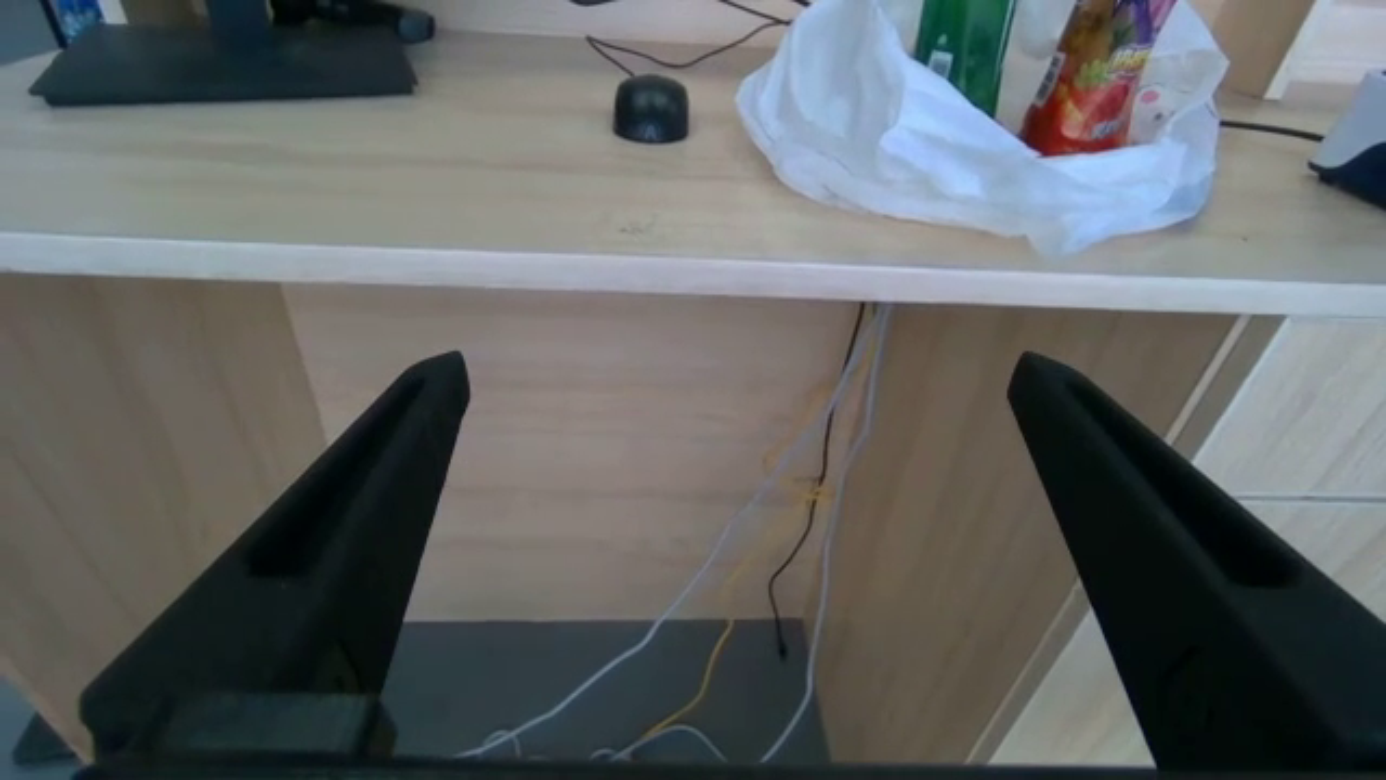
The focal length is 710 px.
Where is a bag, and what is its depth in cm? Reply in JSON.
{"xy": [845, 118], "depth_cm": 36.5}
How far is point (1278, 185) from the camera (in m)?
0.467
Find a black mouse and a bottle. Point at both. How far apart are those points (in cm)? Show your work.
Black mouse: at (652, 96), depth ≈ 45.9 cm
Bottle: at (975, 57), depth ≈ 44.1 cm
Gap across the image ≈ 20.6 cm
Depth gap = 45.9 − 44.1 = 1.8 cm
Total distance = √(gap across the image² + depth gap²) = √(20.6² + 1.8²) = 20.7 cm
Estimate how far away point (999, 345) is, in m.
0.625
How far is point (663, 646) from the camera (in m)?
1.210
